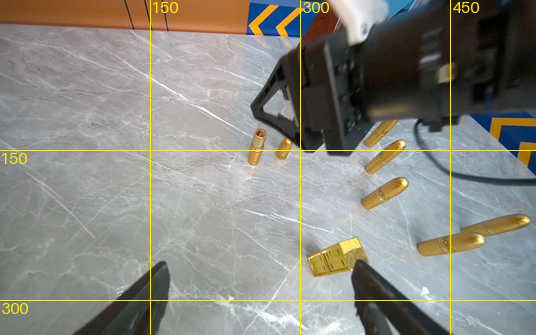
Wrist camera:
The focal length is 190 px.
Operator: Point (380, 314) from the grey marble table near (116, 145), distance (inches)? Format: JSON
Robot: {"result_in": 12.6}
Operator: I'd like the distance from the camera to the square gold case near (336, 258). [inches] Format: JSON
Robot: {"result_in": 7.2}
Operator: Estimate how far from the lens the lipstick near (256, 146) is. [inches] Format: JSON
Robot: {"result_in": 10.0}
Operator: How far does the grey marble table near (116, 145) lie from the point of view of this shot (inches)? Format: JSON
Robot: {"result_in": 10.2}
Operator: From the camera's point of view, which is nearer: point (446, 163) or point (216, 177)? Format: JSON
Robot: {"result": "point (216, 177)"}
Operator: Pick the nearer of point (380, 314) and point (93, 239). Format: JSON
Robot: {"result": "point (380, 314)"}
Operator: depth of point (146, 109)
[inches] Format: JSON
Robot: {"result_in": 11.8}
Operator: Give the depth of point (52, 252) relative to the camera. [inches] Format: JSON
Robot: {"result_in": 7.4}
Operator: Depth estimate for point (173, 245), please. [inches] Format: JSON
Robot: {"result_in": 8.3}
